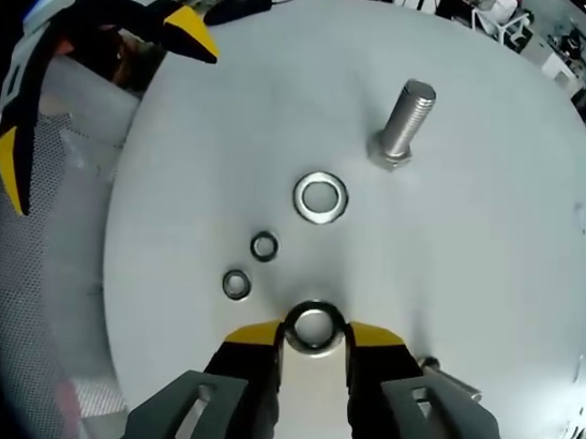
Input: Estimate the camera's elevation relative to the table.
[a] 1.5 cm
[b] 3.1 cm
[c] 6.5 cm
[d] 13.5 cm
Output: d
